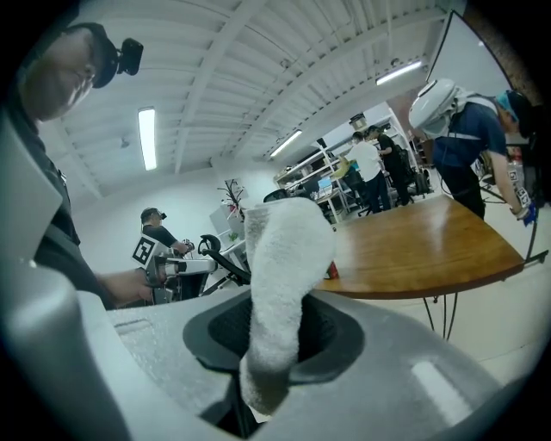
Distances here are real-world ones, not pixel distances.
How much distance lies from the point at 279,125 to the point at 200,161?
7.484 ft

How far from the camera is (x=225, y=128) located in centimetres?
221.3

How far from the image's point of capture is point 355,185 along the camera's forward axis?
2.284 m

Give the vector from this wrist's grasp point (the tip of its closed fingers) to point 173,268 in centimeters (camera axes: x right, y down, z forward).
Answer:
(-20.1, 4.1, 10.5)

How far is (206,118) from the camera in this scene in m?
1.736

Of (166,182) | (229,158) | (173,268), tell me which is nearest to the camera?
(173,268)

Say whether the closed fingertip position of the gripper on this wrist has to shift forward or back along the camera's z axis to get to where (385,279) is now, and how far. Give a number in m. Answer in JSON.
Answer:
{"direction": "forward", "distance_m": 0.168}

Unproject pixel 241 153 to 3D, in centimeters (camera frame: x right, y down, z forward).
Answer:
(-107.3, -203.7, 357.4)

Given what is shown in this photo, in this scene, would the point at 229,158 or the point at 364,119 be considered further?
the point at 229,158

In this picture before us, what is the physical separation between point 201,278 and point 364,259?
0.496m

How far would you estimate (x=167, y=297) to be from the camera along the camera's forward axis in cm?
19.4

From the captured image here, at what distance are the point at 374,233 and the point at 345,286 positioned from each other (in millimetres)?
317

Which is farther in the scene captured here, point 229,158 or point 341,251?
point 229,158

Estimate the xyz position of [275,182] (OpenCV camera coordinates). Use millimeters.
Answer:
(-73, -1338, 4308)

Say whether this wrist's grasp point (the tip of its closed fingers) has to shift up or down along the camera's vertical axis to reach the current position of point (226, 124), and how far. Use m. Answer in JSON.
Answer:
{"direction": "up", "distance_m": 1.979}

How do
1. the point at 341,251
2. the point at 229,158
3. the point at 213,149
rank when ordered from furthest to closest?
1. the point at 229,158
2. the point at 213,149
3. the point at 341,251

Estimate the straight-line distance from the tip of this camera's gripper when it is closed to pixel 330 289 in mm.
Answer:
342

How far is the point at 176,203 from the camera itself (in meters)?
2.333

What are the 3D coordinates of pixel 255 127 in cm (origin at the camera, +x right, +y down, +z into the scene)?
(-48.8, -208.2, 250.5)

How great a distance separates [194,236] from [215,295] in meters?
2.858

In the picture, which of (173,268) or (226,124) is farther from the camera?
(226,124)

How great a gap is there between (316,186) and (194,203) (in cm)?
300.4

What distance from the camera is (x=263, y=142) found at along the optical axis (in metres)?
3.532

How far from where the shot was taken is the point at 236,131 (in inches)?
98.53

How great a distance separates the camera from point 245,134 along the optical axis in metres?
2.721

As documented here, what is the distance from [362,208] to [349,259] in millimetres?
2850

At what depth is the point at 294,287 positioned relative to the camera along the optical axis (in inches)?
2.89
